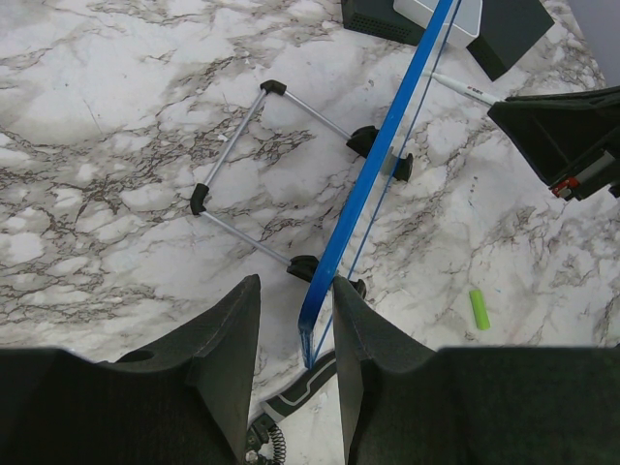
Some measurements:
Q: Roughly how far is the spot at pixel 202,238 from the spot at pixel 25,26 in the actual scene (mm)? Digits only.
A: 214
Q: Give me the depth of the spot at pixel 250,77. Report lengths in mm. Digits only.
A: 362
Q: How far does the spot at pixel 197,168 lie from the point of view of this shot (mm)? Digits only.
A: 323
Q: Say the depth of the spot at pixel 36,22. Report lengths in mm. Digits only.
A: 298
